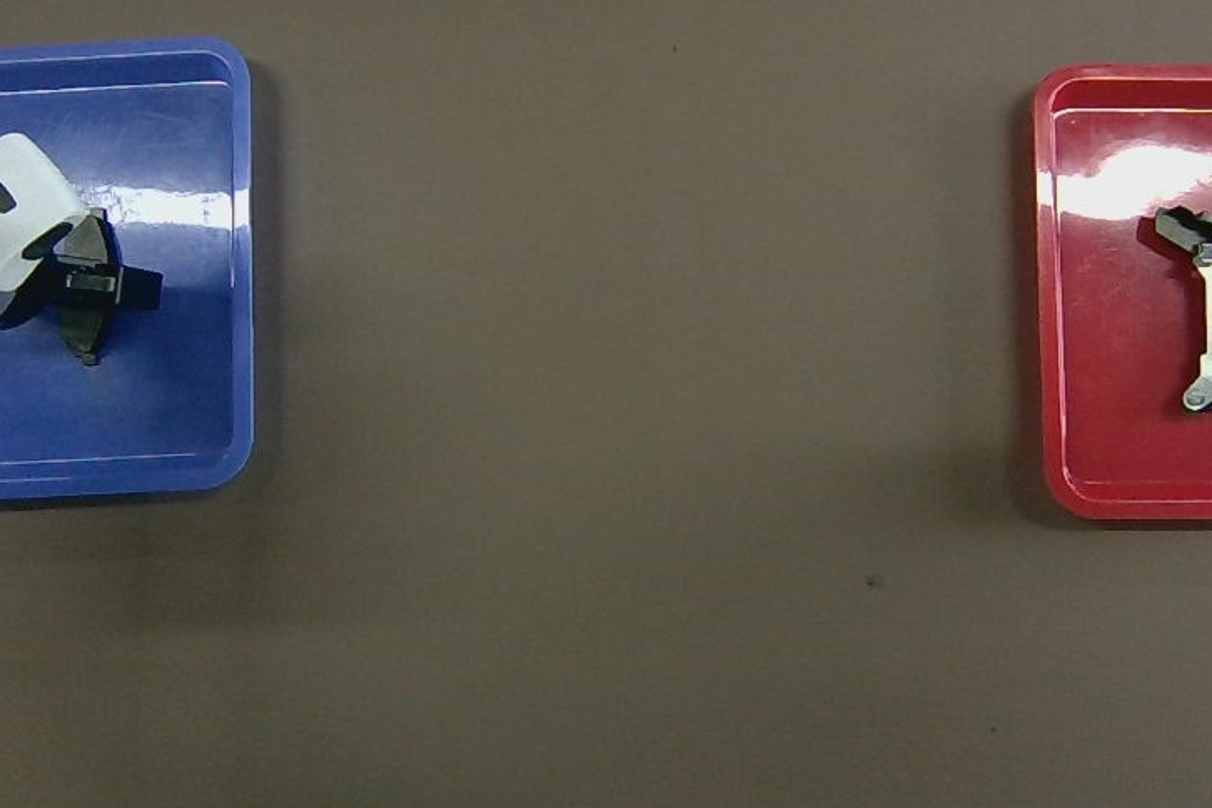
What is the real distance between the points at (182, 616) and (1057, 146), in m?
0.73
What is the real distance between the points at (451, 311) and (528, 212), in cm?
9.4
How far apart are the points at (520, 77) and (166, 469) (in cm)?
38.9
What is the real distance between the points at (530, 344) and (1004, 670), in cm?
41.9
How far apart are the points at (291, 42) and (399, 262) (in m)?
0.19
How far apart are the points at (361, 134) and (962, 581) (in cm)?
56.1
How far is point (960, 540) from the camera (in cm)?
83.9
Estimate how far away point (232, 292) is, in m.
0.84
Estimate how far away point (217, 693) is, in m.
0.82
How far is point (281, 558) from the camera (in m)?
0.84
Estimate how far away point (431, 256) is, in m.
0.86
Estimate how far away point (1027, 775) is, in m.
0.81
